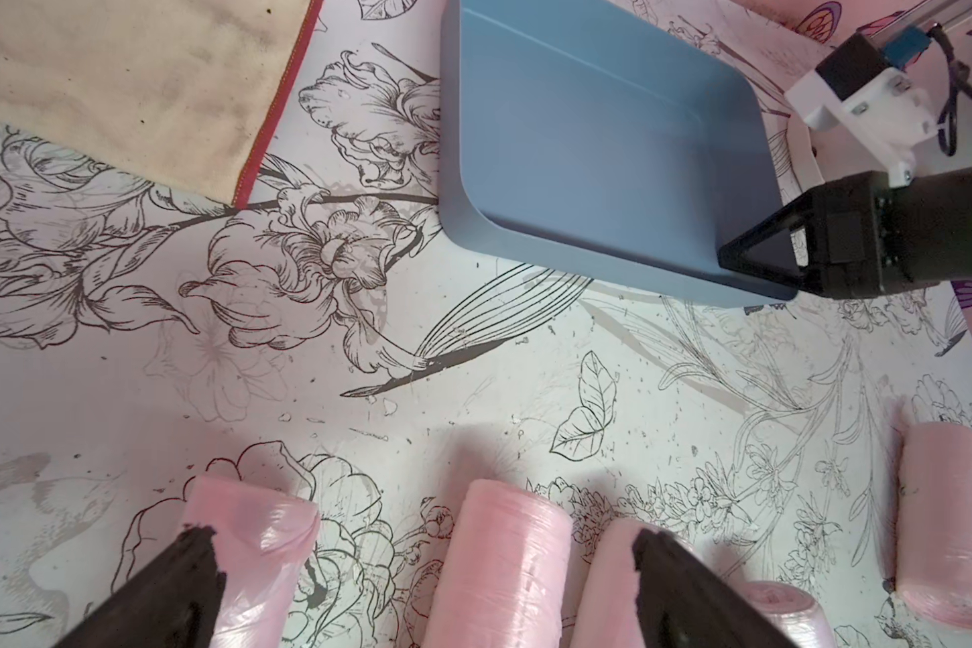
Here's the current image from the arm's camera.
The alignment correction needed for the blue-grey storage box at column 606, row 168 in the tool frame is 5 inches to the right and 1 inch up.
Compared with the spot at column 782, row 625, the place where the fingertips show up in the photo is higher.
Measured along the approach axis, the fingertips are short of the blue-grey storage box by 10 inches.
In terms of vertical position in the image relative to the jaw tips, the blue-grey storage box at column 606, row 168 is further up.
